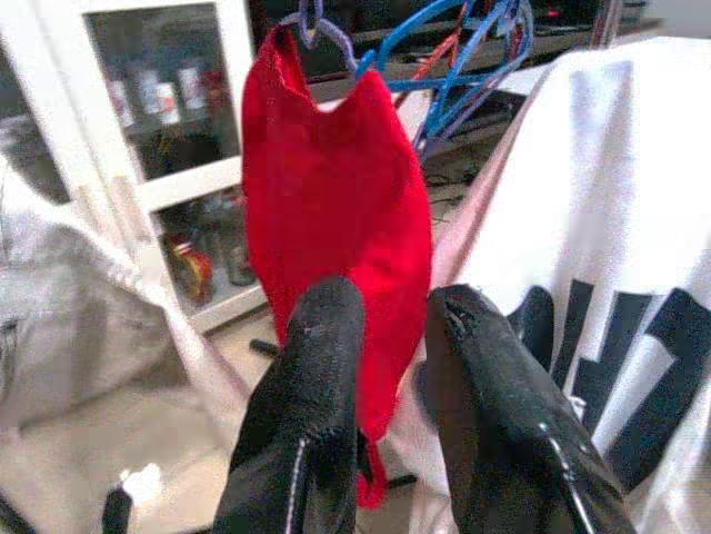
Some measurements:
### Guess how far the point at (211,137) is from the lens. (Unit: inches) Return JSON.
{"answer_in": 37.8}

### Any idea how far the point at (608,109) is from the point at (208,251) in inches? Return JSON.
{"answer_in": 38.9}

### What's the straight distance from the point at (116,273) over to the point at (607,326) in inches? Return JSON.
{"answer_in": 11.3}

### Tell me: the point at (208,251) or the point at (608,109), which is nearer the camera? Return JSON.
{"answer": "point at (608,109)"}

